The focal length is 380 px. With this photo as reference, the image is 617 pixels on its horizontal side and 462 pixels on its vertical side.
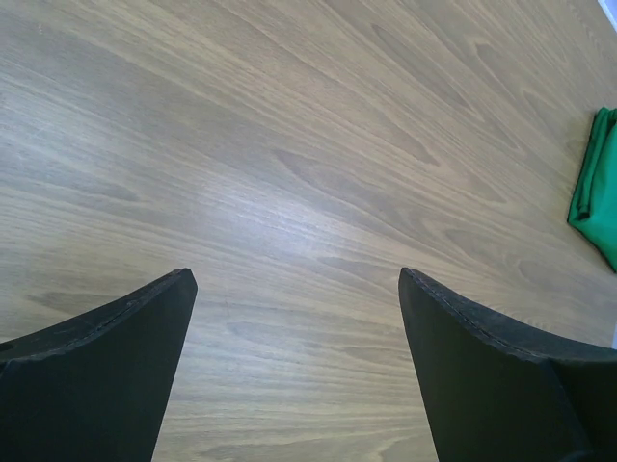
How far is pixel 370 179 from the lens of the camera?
13.50 inches

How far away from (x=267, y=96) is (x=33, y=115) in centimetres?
14.8

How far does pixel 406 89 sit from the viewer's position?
0.36m

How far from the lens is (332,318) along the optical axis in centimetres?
32.7

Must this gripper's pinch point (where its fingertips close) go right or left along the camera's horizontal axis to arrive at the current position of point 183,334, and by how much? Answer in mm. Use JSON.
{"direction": "left", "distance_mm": 42}

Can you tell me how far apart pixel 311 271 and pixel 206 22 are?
199 mm

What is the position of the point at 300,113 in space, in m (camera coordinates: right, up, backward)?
(-0.009, 0.098, -0.300)

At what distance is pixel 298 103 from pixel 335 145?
48 mm

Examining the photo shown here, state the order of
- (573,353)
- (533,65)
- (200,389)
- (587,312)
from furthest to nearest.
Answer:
1. (587,312)
2. (533,65)
3. (200,389)
4. (573,353)

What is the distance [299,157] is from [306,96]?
4.9cm

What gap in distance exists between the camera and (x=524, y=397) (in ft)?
0.21

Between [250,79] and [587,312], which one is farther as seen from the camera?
[587,312]

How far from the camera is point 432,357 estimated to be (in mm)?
114

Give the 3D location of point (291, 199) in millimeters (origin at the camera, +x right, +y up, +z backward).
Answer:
(-16, 29, -299)

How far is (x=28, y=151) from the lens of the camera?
207 mm

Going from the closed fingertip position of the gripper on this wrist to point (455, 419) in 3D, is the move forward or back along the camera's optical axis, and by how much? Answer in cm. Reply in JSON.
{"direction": "back", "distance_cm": 5.2}

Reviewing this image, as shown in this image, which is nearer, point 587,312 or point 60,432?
point 60,432

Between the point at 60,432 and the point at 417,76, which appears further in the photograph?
the point at 417,76

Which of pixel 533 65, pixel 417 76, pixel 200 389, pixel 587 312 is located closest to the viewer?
pixel 200 389

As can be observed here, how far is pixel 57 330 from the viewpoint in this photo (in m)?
0.09

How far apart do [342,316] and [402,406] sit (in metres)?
0.13

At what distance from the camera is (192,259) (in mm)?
259

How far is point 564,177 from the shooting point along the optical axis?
545 millimetres

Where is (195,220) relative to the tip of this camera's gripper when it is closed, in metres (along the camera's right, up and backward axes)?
(-0.074, 0.027, -0.110)

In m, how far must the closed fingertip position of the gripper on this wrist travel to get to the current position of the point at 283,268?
0.15

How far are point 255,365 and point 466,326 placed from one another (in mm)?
229

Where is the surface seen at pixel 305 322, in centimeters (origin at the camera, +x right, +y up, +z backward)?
(-0.5, -7.2, -31.2)
